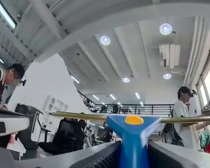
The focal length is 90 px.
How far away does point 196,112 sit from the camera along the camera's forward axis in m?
3.561

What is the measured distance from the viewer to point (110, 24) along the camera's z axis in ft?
4.902

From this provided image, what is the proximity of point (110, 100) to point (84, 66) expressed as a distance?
3.821 meters

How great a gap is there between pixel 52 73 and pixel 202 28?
6985mm

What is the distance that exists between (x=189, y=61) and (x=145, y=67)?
11.312 feet

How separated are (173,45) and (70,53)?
23.887ft

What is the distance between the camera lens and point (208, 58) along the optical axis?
107.71 inches

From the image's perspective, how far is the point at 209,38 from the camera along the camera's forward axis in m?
2.221

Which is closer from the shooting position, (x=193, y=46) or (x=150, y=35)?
(x=193, y=46)

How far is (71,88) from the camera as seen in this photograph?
17.140ft

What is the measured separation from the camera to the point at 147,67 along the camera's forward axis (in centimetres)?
681.2

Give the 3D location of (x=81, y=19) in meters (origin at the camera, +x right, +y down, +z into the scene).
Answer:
(-0.538, -1.317, 1.836)

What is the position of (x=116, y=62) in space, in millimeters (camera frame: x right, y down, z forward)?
(876, -1794, 7626)

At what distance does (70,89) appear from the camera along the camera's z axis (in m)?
5.133

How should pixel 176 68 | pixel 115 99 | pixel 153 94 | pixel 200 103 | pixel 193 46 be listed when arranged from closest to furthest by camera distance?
1. pixel 193 46
2. pixel 200 103
3. pixel 176 68
4. pixel 153 94
5. pixel 115 99

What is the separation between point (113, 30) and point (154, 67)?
3952mm

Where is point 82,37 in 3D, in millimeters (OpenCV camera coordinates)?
(-483, -939, 1877)

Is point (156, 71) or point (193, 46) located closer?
point (193, 46)

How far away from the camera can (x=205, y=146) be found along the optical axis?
5.880ft

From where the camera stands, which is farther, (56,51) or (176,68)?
(176,68)

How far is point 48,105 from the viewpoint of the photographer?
12.545 ft

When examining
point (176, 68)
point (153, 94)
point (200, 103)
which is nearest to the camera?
point (200, 103)

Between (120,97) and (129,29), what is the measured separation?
5.302 meters
